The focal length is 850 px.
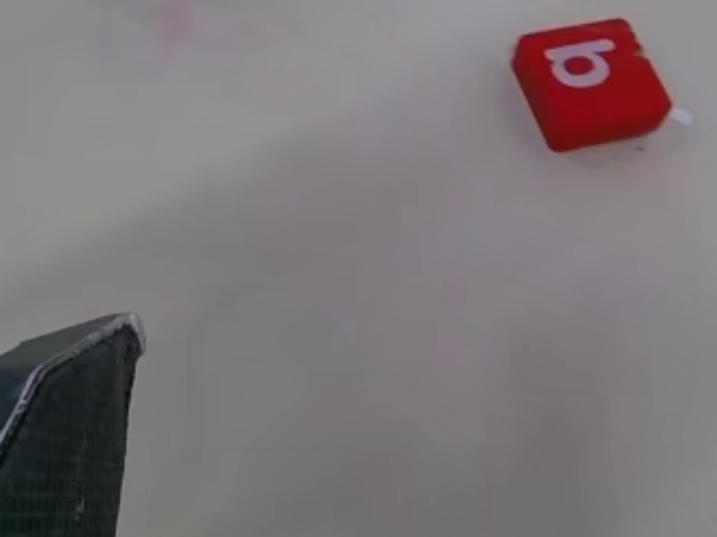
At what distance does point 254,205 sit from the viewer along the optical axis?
179mm

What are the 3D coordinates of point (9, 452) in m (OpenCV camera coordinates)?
(-0.027, 0.014, 0.065)

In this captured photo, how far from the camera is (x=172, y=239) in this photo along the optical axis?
171mm

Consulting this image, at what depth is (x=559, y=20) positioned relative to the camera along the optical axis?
21.8 centimetres

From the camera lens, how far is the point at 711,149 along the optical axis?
0.665ft

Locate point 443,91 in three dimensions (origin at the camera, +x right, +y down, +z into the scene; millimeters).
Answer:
(20, -42, 203)

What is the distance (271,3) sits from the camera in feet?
0.69

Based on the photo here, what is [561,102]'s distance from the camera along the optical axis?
0.603 ft

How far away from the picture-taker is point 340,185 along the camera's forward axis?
18.5 centimetres

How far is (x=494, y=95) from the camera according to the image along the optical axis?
20.4 cm

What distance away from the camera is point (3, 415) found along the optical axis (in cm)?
6.8
